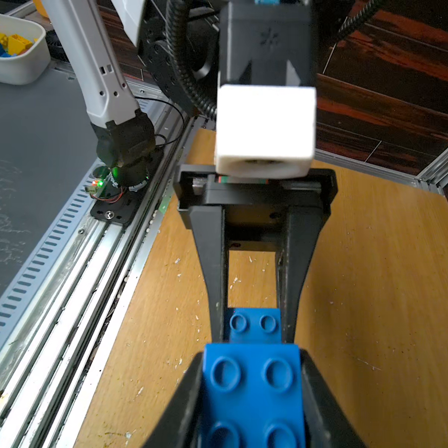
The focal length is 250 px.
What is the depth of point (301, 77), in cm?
7.3
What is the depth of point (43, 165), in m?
0.493
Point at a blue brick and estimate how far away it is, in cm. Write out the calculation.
Pixel: (252, 406)
Edges: (202, 395), (301, 395)
Apparent size = 301 - 202 = 99 px
Actual size: about 2.9 cm
Depth = focal length * actual size / apparent size = 250 * 2.9 / 99 = 7.3 cm
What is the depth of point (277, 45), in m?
0.073
